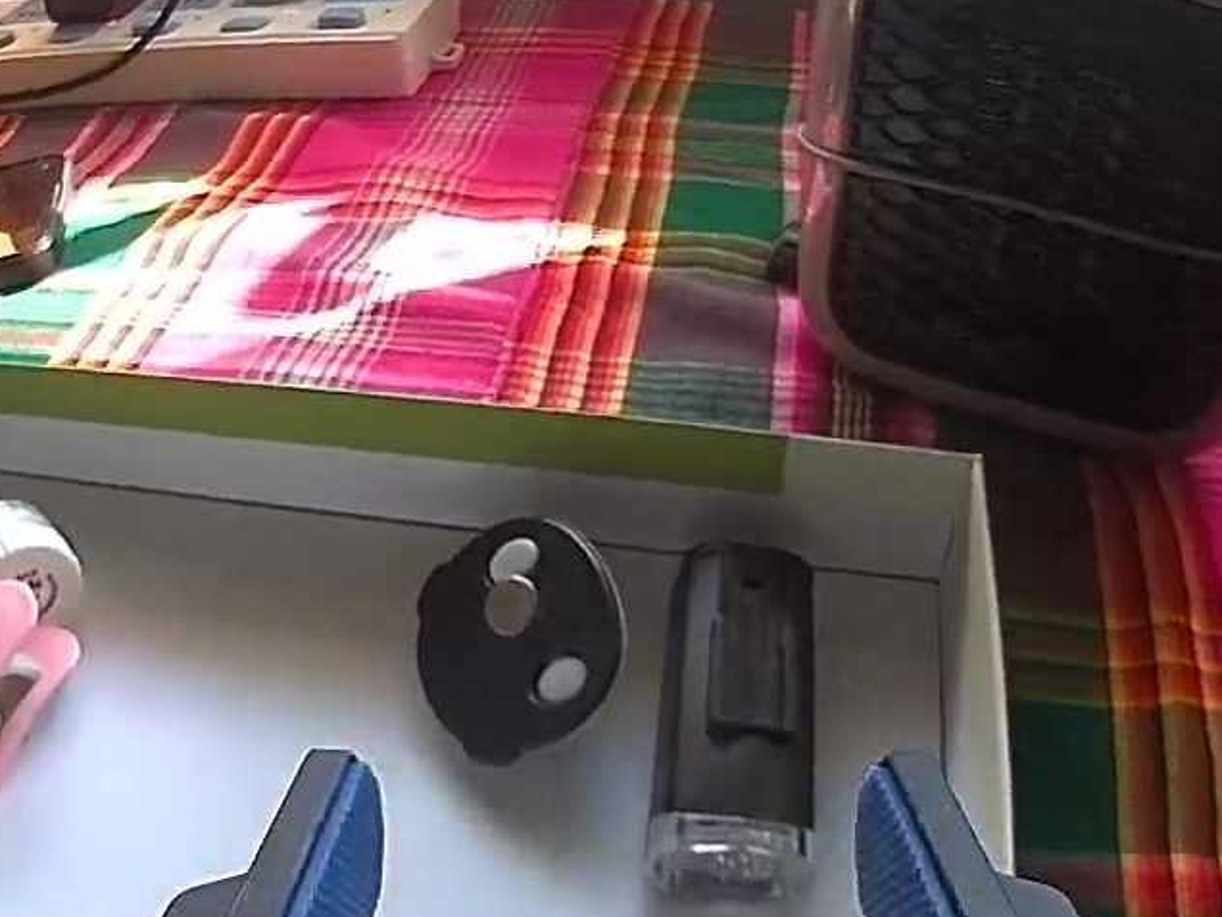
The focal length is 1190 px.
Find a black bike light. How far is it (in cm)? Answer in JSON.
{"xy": [738, 719], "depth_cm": 18.9}
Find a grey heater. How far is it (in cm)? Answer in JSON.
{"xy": [1071, 137], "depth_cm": 21.9}
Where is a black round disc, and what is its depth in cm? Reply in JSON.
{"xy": [523, 633], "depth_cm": 20.7}
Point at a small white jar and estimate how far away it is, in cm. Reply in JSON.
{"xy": [10, 556], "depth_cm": 21.2}
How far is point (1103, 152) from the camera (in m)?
0.217
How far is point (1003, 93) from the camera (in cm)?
22.0
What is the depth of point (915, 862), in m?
0.098
